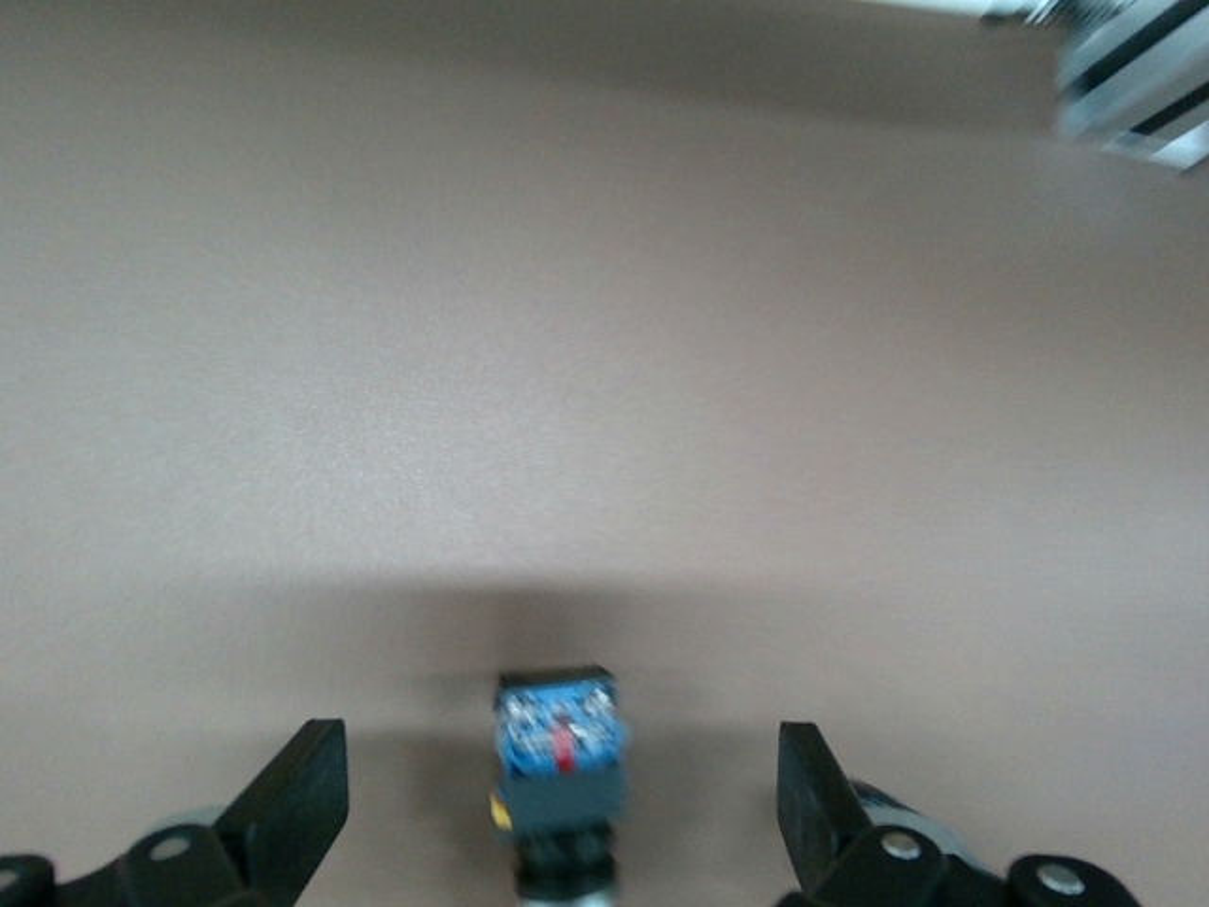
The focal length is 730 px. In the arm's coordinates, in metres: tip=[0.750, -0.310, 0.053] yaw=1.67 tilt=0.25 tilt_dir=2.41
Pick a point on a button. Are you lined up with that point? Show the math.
Button: pixel (558, 747)
Going straight down, the gripper lands at: (545, 691)
Error right in the image ≈ 0.003 m
Error up in the image ≈ -0.015 m
Image right, in the arm's axes = (cos(yaw), sin(yaw)) = (cos(1.67), sin(1.67)) = (-0.099, 0.995)
Image up, in the arm's axes = (-sin(yaw), cos(yaw)) = (-0.995, -0.099)
Move = error right * image right + error up * image up = 0.003 * (-0.099, 0.995) + (-0.015) * (-0.995, -0.099) = (0.015, 0.004) m
New position = tip + move = (0.750, -0.310) + (0.015, 0.004) = (0.765, -0.306) m
Length of the move = sqrt(0.015^2 + 0.004^2) = 0.016 m
Lined up (within 0.02 m)? 0.016 < 0.02, so yes
